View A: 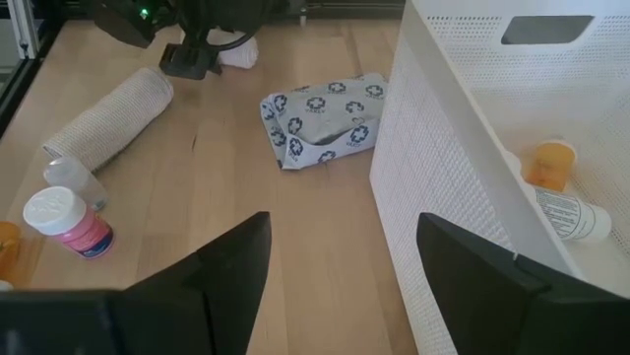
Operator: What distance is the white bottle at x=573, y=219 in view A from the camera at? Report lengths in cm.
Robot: ~32.4cm.
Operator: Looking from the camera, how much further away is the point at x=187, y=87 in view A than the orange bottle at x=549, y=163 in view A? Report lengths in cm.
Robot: ~7.7cm.
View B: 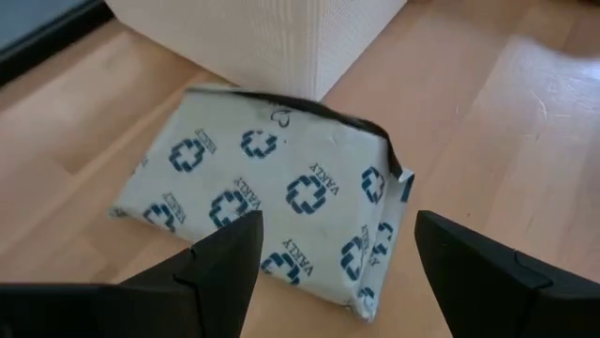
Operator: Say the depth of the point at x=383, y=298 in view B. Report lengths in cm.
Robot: ~19.7cm.
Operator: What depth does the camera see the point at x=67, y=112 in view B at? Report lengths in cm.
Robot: ~28.1cm.
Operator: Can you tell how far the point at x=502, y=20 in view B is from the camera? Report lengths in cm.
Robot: ~33.8cm.
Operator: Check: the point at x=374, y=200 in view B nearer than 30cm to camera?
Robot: Yes.
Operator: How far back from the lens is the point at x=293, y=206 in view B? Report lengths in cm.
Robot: ~18.4cm.
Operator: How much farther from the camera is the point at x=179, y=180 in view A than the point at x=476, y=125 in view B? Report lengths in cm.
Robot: 10.2cm.
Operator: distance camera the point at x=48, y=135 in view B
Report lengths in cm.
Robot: ~26.8cm.
